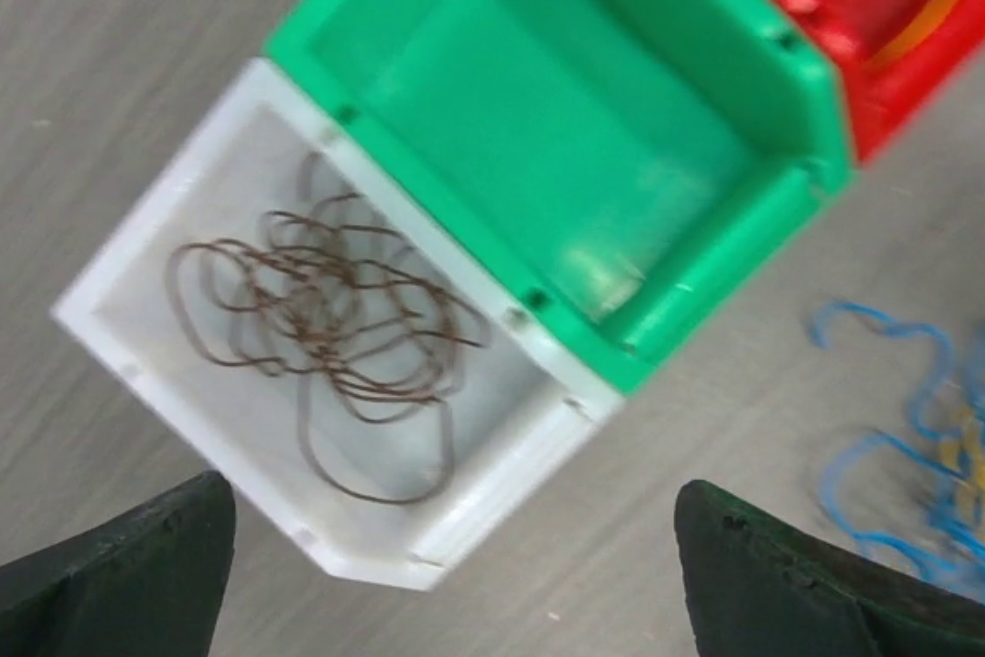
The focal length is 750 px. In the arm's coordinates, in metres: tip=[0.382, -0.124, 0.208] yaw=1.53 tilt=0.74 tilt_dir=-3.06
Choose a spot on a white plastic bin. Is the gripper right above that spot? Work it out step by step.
White plastic bin: at (532, 406)
Spot straight below the gripper: (500, 381)
Error right in the picture: about 0.014 m
Error up in the picture: about -0.007 m
Picture right, in the arm's axes = (cos(yaw), sin(yaw)) = (cos(1.53), sin(1.53)) = (0.041, 0.999)
Picture up, in the arm's axes = (-sin(yaw), cos(yaw)) = (-0.999, 0.041)
Move = error right * picture right + error up * picture up = 0.014 * (0.041, 0.999) + (-0.007) * (-0.999, 0.041) = (0.008, 0.014) m
Target = tip + move = (0.382, -0.124) + (0.008, 0.014) = (0.390, -0.110) m
Distance to move = sqrt(0.008^2 + 0.014^2) = 0.016 m
Lined up (within 0.02 m)? 0.016 < 0.02, so yes
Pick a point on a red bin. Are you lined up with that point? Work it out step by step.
Red bin: at (896, 31)
Spot straight below the gripper: (500, 381)
Error right in the picture: about 0.149 m
Error up in the picture: about 0.138 m
Picture right, in the arm's axes = (cos(yaw), sin(yaw)) = (cos(1.53), sin(1.53)) = (0.041, 0.999)
Picture up, in the arm's axes = (-sin(yaw), cos(yaw)) = (-0.999, 0.041)
Move = error right * picture right + error up * picture up = 0.149 * (0.041, 0.999) + 0.138 * (-0.999, 0.041) = (-0.132, 0.155) m
Target = tip + move = (0.382, -0.124) + (-0.132, 0.155) = (0.250, 0.031) m
Distance to move = sqrt((-0.132)^2 + 0.155^2) = 0.204 m
Lined up (within 0.02 m)? 0.204 >= 0.02, so no
